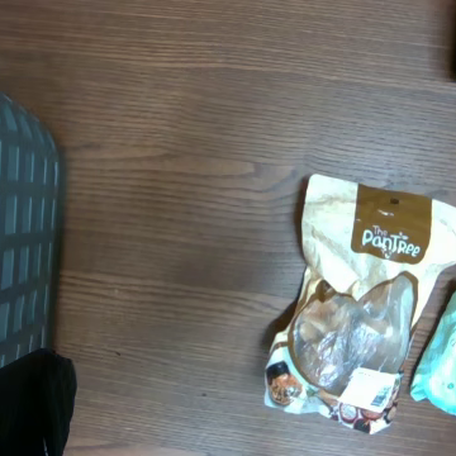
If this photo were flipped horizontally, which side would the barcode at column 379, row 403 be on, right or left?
left
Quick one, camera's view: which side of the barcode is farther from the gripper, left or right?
right
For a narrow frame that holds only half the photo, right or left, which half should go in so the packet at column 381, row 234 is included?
right
